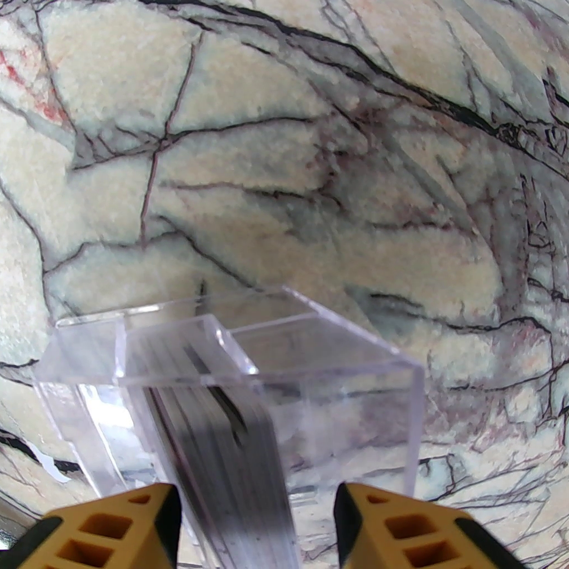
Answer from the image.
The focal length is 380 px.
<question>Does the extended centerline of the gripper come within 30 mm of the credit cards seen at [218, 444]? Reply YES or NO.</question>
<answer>YES.</answer>
